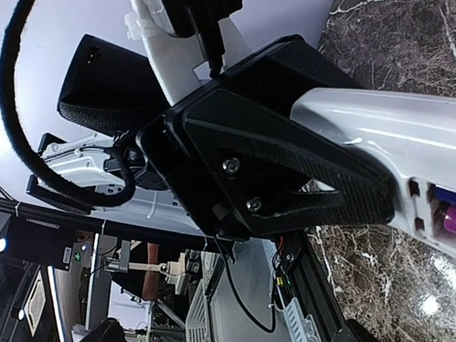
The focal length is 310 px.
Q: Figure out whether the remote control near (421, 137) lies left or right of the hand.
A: Right.
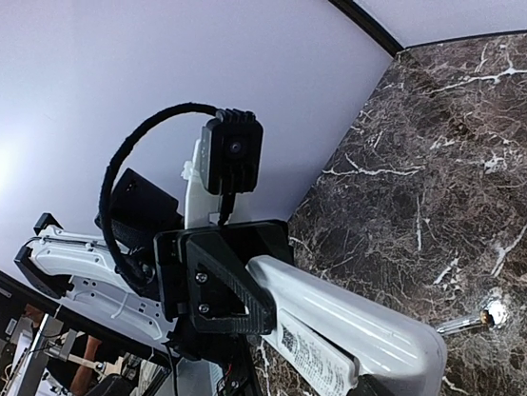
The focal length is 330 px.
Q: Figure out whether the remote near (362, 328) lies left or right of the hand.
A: Right.
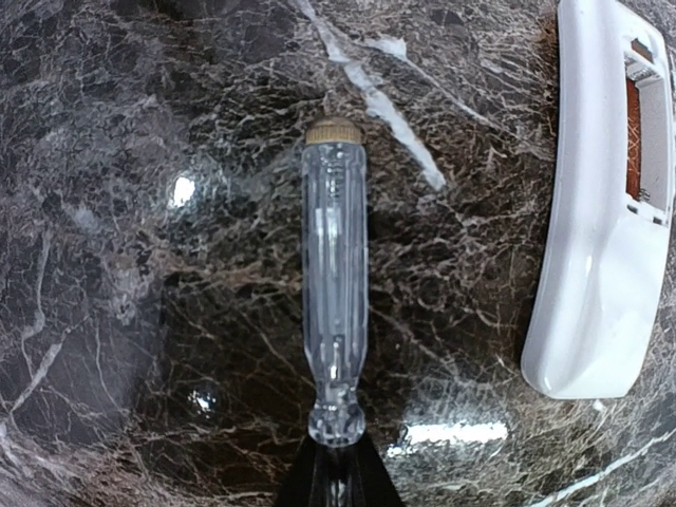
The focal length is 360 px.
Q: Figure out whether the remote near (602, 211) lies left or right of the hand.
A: Right.
